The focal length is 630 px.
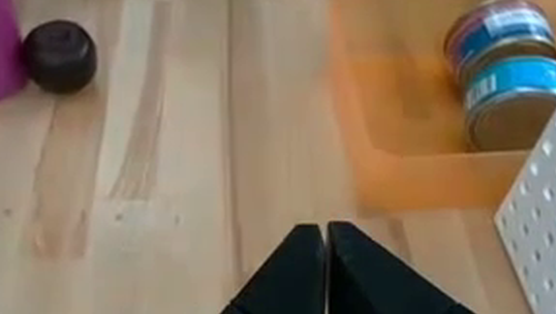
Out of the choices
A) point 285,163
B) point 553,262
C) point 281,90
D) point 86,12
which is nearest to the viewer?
point 553,262

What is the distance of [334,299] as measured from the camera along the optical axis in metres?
0.091

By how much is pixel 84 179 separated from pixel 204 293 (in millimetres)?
127

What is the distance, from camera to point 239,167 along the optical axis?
0.473 meters

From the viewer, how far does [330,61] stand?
21.09 inches

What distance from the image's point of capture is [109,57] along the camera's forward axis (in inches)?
21.28

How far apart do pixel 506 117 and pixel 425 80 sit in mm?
118

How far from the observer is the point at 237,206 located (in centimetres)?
44.9

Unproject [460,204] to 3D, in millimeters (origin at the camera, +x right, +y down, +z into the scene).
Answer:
(132, 34, 459)

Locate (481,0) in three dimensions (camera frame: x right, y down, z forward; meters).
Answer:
(0.172, -0.132, 0.529)

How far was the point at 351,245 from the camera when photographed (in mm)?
94

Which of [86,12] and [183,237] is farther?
[86,12]

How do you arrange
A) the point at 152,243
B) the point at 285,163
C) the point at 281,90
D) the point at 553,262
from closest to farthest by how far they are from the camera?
the point at 553,262
the point at 152,243
the point at 285,163
the point at 281,90

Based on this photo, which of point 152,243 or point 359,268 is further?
point 152,243

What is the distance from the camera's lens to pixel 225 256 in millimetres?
422

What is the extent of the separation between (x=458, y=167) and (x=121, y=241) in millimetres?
230

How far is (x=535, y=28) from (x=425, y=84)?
0.103 m

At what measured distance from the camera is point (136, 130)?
48.8cm

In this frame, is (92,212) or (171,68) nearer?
(92,212)

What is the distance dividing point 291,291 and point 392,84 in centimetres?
48.6

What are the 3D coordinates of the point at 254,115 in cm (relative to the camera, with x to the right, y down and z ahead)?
(-1.9, -3.4, 51.0)

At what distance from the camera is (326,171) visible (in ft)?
1.566

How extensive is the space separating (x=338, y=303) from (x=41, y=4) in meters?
0.562
